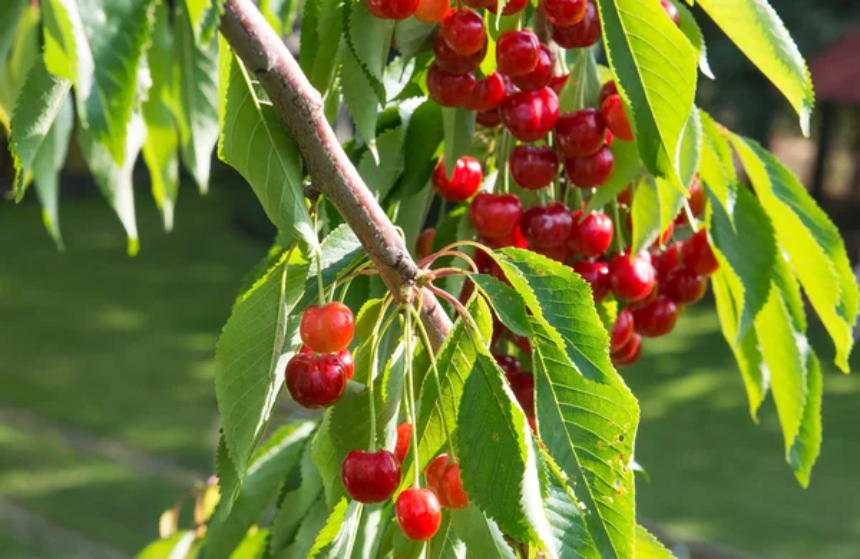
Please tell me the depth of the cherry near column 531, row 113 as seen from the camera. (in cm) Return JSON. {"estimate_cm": 74.2}
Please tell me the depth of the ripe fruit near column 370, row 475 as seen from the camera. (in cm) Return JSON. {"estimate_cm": 64.3}
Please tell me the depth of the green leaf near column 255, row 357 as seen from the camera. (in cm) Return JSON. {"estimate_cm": 66.3}
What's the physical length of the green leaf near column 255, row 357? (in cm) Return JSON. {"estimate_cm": 9.8}
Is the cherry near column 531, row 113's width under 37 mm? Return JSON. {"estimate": true}
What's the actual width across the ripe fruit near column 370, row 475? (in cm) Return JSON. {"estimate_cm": 2.1}
